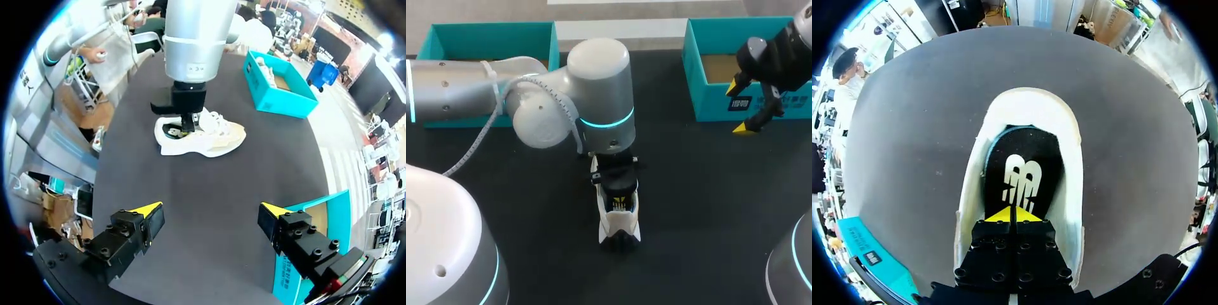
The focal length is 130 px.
what depth is the shoe @ column 209, row 139 at about 37.4 cm
Work out how far the surface at column 172, row 207 is from the shoe @ column 209, row 139. about 22.7 cm
How far apart are the surface at column 162, row 90 and the surface at column 131, row 163 in real space, point to point? about 27.5 cm
How far back from the lens is the surface at column 139, row 168? about 39.4 cm
Which of these two is further from the camera: the surface at column 172, row 207, the surface at column 162, row 90? the surface at column 172, row 207
Who's farther from the camera here, the surface at column 203, row 219 or the surface at column 242, row 49? the surface at column 242, row 49
Estimate, in the real 3D scene, the distance from the surface at column 203, row 219 to the surface at column 139, row 168. about 25.7 cm
